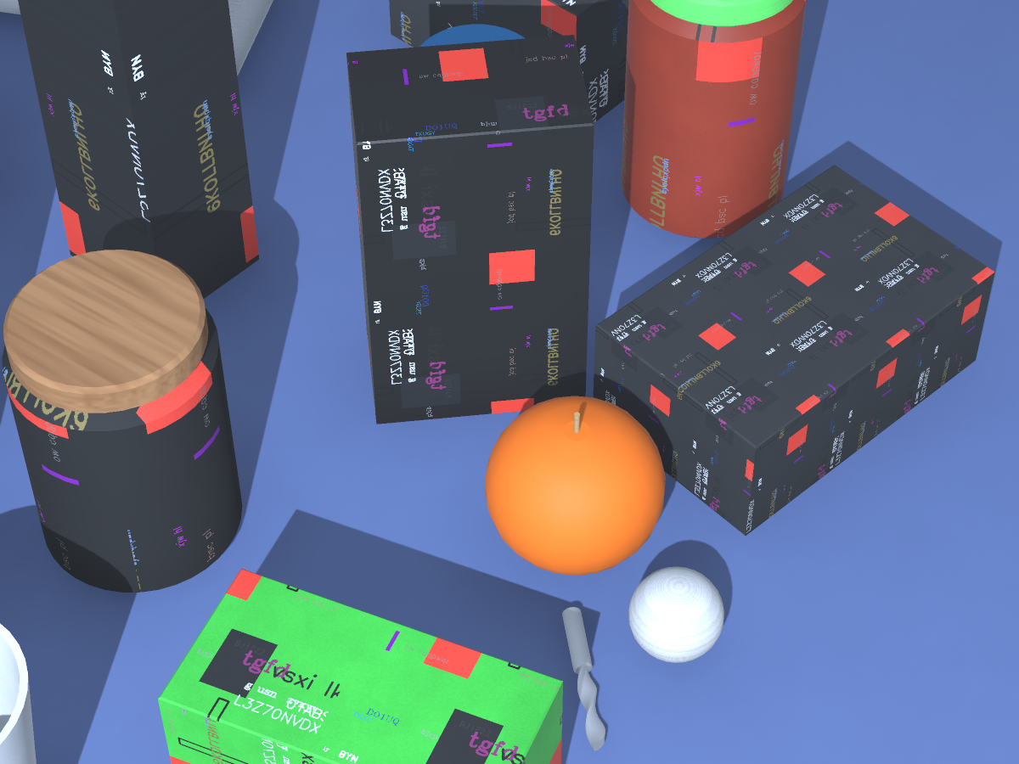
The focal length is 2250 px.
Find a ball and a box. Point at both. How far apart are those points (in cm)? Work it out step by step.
Ball: pixel (676, 615), depth: about 92.0 cm
Box: pixel (792, 344), depth: about 98.8 cm
Offset across the image: about 12.5 cm
Depth offset = 98.8 - 92.0 = 6.8 cm
Straight-line distance = sqrt(offset across the image^2 + depth offset^2) = sqrt(12.5^2 + 6.8^2) = 14.2 cm
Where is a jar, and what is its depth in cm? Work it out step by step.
Pixel: (123, 419)
Opposite edges: (85, 253), (168, 585)
Size in pixels = sqrt((168 - 85)^2 + (585 - 253)^2) = 342 px
Actual size: about 14.8 cm
Depth = focal length * actual size / size in pixels = 2250 * 14.8 / 342 = 97.4 cm
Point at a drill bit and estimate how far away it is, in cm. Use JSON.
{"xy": [583, 676], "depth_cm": 93.5}
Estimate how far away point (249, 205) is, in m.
1.081
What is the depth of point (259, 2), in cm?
121.5
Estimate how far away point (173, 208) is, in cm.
103.8
